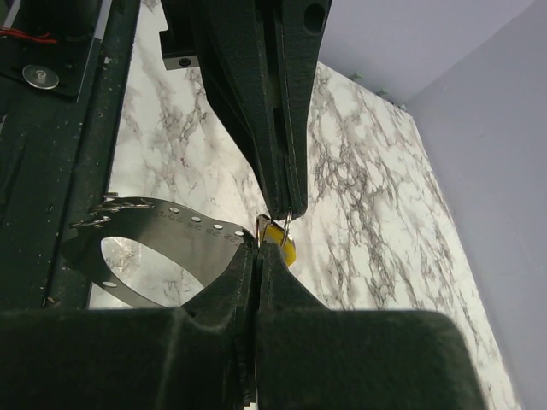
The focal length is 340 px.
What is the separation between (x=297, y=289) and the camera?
90mm

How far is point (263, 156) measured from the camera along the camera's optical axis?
0.14 meters

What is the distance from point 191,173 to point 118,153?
0.08 meters

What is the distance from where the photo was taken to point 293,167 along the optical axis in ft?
0.46

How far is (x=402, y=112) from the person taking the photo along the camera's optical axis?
872 mm

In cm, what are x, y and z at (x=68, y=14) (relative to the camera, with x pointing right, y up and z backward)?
(-21.5, 20.1, -34.4)

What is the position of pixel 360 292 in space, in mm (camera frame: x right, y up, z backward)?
(119, -120, -472)

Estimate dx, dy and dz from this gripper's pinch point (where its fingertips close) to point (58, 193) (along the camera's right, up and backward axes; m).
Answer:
(-0.192, 0.032, -0.153)

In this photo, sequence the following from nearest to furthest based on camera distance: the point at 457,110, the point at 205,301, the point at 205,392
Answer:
1. the point at 205,392
2. the point at 205,301
3. the point at 457,110

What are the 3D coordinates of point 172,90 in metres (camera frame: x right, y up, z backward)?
(-0.136, 0.152, -0.435)

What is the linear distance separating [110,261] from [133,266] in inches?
0.80

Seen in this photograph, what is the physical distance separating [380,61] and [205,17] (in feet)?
2.66

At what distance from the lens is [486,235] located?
2.306 feet

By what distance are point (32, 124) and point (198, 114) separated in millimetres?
188

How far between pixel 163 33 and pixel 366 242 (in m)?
0.44

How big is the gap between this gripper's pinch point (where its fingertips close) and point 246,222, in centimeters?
26.2

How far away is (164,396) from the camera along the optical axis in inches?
1.28

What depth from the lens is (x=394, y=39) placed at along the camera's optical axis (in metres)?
0.76

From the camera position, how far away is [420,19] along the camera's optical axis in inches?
28.43

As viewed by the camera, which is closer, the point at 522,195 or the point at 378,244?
the point at 378,244

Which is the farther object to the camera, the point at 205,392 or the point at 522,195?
the point at 522,195

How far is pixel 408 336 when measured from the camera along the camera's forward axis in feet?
0.10

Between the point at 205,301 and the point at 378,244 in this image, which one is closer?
the point at 205,301

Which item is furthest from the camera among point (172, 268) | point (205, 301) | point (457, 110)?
point (457, 110)

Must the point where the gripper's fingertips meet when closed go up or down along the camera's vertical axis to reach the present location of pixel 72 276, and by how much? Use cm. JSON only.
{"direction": "down", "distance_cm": 3.9}

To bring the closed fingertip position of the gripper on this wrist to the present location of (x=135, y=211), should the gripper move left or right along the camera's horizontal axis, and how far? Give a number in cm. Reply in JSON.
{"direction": "left", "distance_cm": 5.6}

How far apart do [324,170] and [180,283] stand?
1.029 ft
